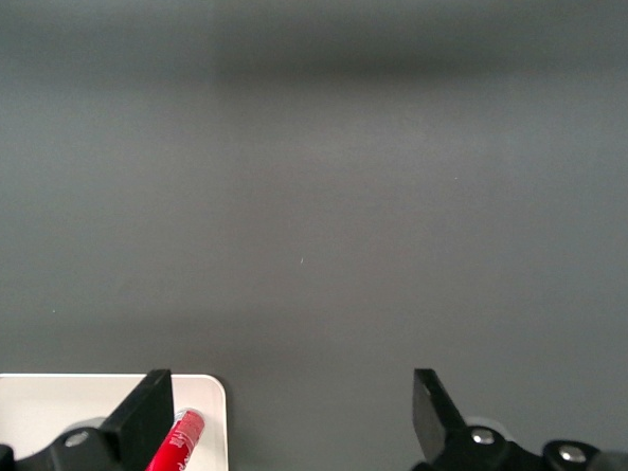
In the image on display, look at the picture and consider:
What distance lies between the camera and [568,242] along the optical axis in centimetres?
61.0

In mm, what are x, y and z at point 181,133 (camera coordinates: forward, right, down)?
(597, -194, -149)

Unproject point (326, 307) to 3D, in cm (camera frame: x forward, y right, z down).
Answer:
(61.8, 1.9, 10.9)

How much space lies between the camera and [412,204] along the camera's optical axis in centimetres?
60.6

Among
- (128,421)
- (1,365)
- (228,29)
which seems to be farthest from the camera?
(1,365)

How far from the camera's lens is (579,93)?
591mm

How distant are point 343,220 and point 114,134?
360mm

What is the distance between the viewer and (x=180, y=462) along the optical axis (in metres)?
0.527

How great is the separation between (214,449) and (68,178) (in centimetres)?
47.3

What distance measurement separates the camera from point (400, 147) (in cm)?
59.9

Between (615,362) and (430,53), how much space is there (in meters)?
0.551

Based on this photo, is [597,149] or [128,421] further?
[597,149]

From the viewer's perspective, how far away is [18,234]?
610mm

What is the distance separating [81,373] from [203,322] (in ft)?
0.693

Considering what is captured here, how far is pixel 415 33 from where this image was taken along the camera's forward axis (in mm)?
584

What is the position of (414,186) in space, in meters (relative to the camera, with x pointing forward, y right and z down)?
(0.604, 0.149, -0.072)

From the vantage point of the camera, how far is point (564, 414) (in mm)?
633

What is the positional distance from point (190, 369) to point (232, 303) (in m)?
0.126

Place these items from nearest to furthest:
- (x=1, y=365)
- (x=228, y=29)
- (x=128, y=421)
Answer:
(x=128, y=421), (x=228, y=29), (x=1, y=365)

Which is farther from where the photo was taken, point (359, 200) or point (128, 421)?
point (359, 200)

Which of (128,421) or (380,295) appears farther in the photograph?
(380,295)

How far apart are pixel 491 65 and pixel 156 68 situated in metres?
0.487

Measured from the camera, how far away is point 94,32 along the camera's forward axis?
584mm
